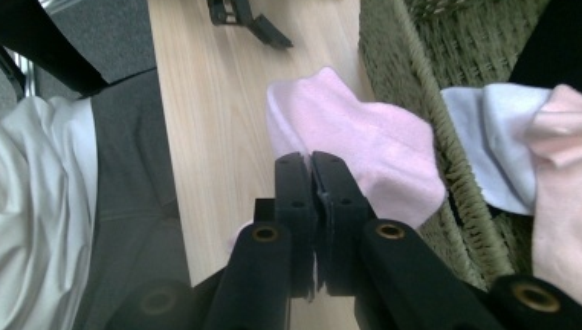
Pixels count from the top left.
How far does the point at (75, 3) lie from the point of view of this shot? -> That's 131.2cm.
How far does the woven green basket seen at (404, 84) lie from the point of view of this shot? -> That's 19.5cm.
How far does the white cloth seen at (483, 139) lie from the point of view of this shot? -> That's 23.3cm.
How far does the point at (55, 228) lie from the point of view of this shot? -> That's 34.1cm.
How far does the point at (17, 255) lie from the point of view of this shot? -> That's 30.4cm.
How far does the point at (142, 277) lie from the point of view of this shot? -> That's 38.3cm.
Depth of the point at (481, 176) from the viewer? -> That's 23.4cm.
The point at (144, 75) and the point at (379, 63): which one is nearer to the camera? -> The point at (379, 63) is closer.
